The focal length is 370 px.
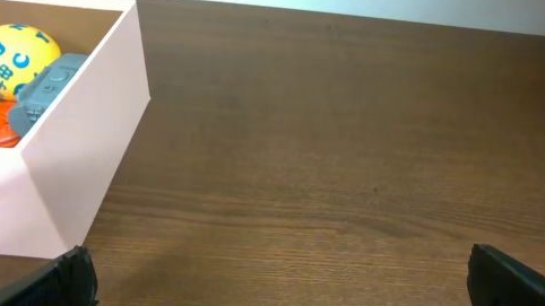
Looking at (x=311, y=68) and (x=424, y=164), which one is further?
(x=311, y=68)

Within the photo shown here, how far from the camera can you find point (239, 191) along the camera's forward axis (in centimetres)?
30.2

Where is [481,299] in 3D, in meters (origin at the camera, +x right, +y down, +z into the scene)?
(0.049, 0.035, 0.088)

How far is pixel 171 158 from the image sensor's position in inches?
12.61

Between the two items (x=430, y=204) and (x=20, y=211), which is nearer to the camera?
(x=20, y=211)

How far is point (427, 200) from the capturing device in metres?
0.318

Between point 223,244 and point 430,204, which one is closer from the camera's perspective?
point 223,244

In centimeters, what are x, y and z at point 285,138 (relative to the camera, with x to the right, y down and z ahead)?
(1.3, -1.4, 35.6)

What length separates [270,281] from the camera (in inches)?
9.84

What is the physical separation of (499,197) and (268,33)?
0.348m

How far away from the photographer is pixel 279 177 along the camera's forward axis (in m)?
0.319

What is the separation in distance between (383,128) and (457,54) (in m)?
0.244

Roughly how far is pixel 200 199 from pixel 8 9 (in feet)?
0.773

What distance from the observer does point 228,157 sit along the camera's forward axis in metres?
0.329

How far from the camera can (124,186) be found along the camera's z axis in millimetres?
293

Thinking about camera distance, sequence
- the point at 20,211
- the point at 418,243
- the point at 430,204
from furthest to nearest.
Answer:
the point at 430,204 > the point at 418,243 > the point at 20,211

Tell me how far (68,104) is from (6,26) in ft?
0.478

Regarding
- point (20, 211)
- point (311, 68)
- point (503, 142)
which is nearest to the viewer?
point (20, 211)

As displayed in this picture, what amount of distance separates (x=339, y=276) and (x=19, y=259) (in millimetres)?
213

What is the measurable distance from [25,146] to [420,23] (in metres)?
0.599

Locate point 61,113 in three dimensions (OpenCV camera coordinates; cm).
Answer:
(-11.9, -2.2, 20.5)

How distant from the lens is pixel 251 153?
0.336 m

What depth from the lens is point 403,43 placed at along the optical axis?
1.757ft
